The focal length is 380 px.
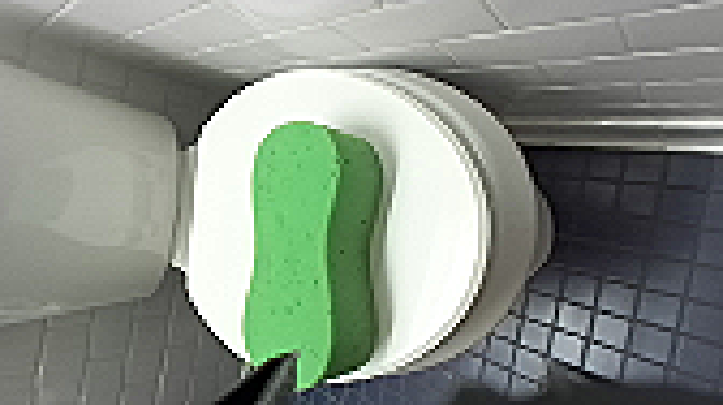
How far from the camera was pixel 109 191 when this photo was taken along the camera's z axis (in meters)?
0.581

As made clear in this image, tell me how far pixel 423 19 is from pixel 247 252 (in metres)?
0.326

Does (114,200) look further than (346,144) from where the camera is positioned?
Yes

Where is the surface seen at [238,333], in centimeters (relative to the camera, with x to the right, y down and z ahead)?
(-14.0, 16.0, 47.1)

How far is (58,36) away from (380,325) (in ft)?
2.237

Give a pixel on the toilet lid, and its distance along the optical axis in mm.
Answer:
(454, 204), 303 mm

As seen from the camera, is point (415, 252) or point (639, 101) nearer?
point (415, 252)

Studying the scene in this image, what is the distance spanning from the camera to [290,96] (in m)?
0.445

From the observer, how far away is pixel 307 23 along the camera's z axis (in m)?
0.400

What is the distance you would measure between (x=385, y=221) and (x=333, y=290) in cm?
8.0

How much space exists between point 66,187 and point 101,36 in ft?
0.768

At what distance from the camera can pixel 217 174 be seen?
52.9 centimetres

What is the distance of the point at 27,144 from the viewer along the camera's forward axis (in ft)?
1.666

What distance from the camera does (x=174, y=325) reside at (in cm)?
88.0

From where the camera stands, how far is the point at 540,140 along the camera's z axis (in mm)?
640

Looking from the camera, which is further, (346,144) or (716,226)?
(716,226)

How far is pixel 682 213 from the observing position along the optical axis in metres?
0.547

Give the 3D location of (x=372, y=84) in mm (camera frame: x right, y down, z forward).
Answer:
(21, -119, 367)
